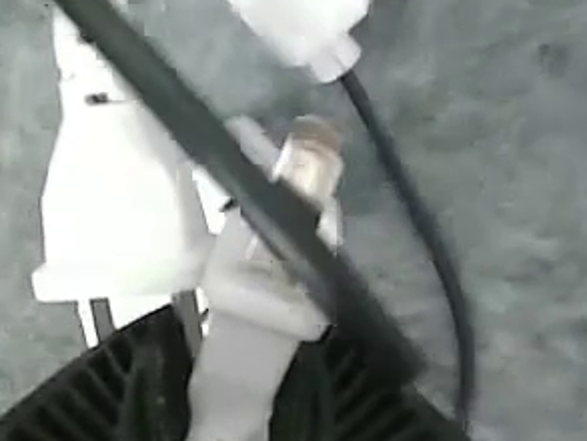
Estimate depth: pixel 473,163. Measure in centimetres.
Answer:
That's 18.8 cm.
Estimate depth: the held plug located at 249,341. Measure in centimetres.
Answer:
Depth: 11.7 cm.
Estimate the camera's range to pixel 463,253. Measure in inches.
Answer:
About 7.7 in from the camera.
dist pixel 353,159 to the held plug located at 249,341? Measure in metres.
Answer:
I'd say 0.077 m.
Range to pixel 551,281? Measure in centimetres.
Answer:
Estimated at 19.8 cm.
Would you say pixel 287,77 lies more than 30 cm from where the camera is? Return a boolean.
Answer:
false
